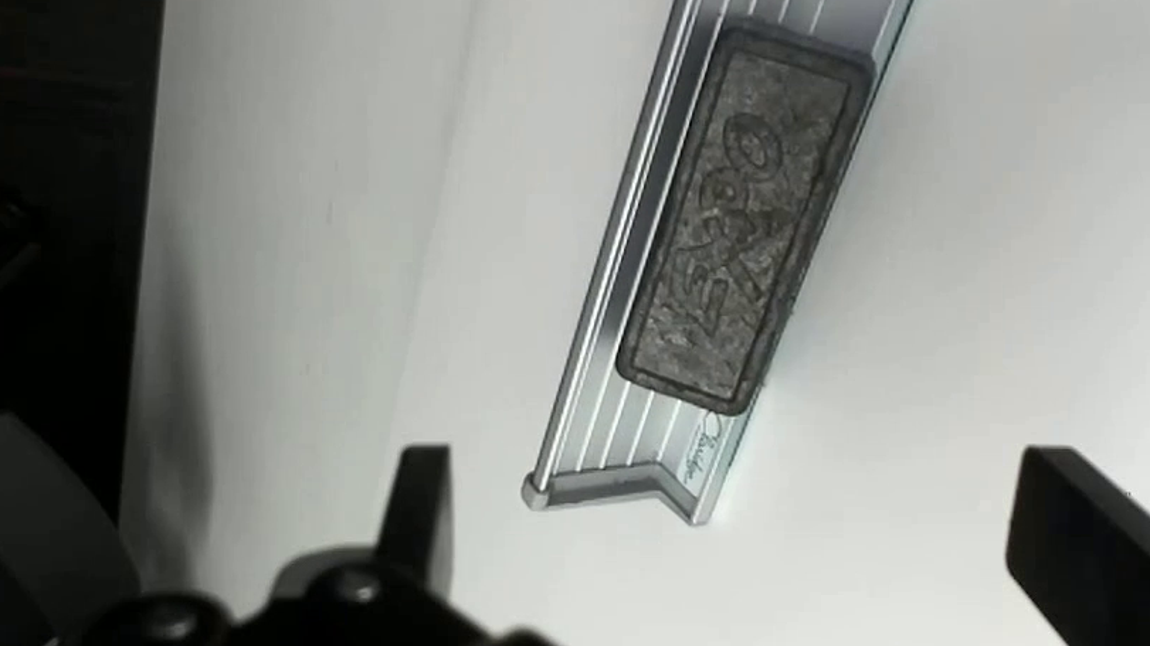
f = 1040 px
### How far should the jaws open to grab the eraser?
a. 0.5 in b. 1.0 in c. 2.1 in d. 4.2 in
c

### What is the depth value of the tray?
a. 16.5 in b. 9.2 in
a

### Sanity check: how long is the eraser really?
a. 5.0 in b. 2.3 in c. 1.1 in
a

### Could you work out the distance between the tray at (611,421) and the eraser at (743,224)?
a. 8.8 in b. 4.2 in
b

